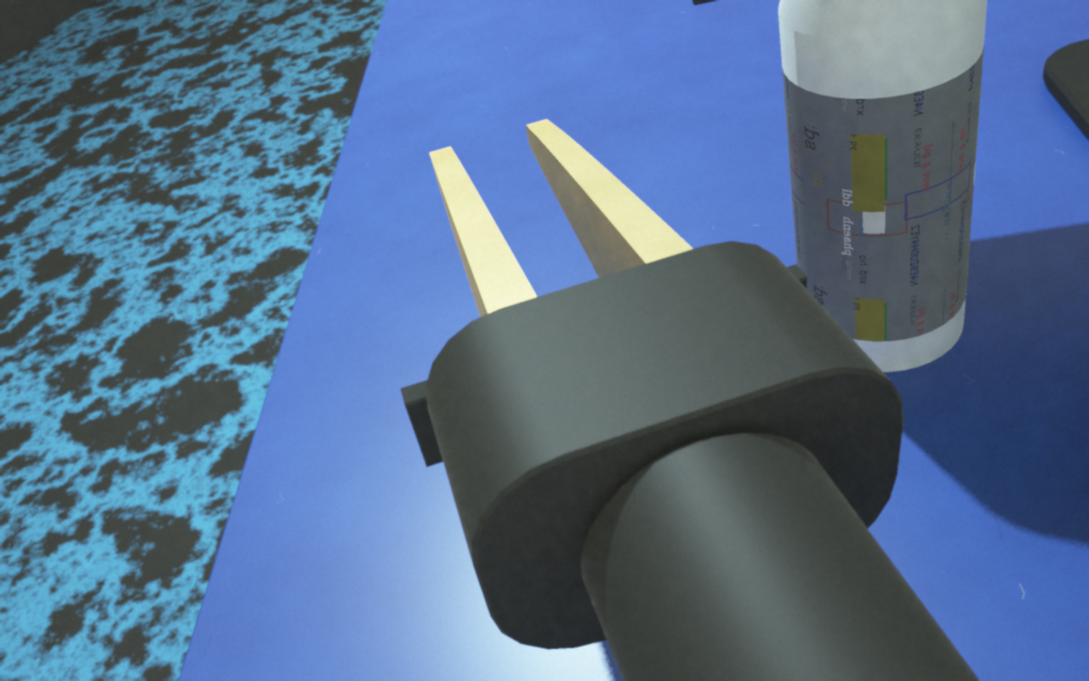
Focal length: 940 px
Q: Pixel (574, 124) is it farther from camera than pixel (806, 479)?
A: Yes
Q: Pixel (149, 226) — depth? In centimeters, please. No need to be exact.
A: 216 cm
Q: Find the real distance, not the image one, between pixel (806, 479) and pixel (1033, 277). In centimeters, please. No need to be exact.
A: 27 cm
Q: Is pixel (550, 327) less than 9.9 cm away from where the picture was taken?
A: No
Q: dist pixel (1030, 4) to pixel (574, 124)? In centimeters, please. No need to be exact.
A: 26 cm
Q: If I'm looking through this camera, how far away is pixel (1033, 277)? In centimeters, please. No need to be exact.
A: 36 cm
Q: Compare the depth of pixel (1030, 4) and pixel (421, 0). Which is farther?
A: Pixel (421, 0)
